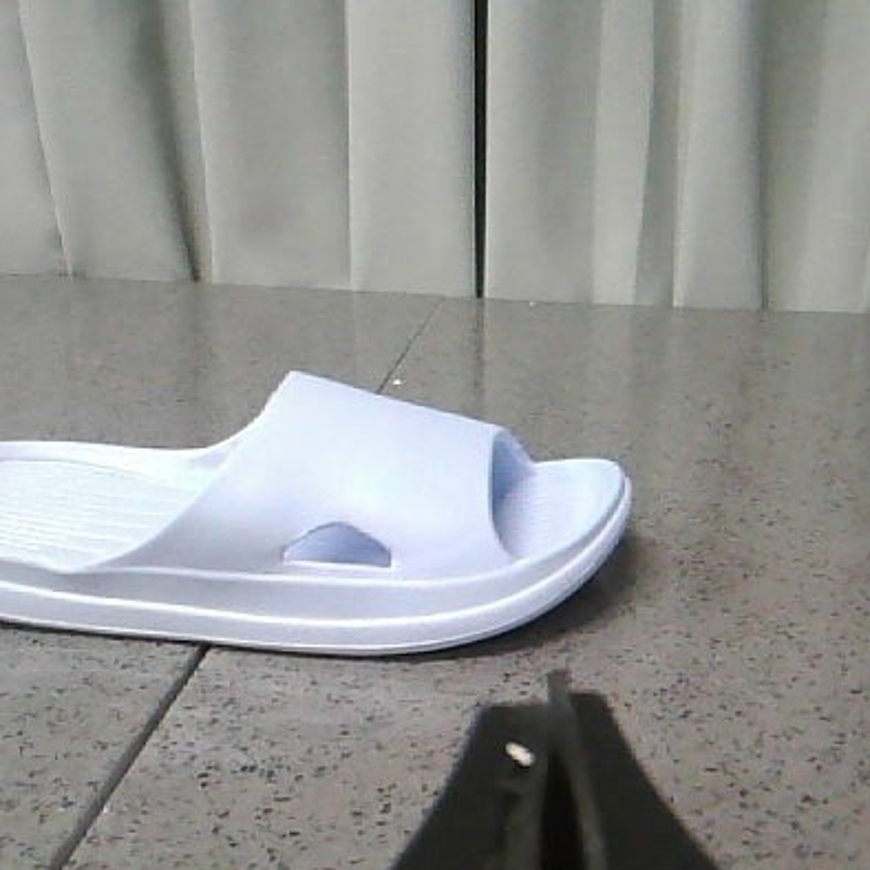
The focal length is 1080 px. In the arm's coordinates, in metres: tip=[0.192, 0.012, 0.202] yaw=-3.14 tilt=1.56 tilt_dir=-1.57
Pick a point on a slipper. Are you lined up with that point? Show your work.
Slipper: at (268, 546)
Where the gripper would land if it went straight down: below the picture
Offset right in the picture ≈ -0.078 m
Offset up in the picture ≈ 0.185 m
Picture right, in the arm's axes = (cos(yaw), sin(yaw)) = (cos(-3.14), sin(-3.14)) = (-1.000, -0.002)
Picture up, in the arm's axes = (-sin(yaw), cos(yaw)) = (0.002, -1.000)
Move = offset right × picture right + offset up × picture up = -0.078 × (-1.000, -0.002) + 0.185 × (0.002, -1.000) = (0.078, -0.185) m
New position = tip + move = (0.192, 0.012) + (0.078, -0.185) = (0.270, -0.173) m
Length of the move = √(0.078² + (-0.185)²) = 0.201 m
Lined up (within 0.02 m)? 0.201 ≥ 0.02, so no
